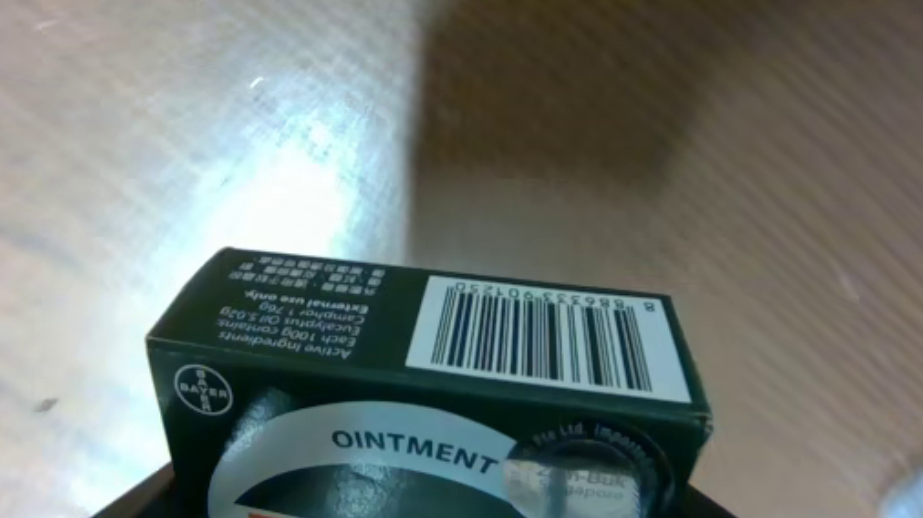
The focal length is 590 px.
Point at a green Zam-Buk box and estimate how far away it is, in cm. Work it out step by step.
Pixel: (438, 427)
Endpoints: (165, 425), (710, 425)
Size in the image = 710 - 165 = 545 px
Physical size ≈ 6.1 cm
Depth = focal length × physical size / size in the image = 590 × 6.1 / 545 = 6.6 cm
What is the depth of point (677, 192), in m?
0.144
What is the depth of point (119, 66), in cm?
14.8
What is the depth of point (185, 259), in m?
0.173
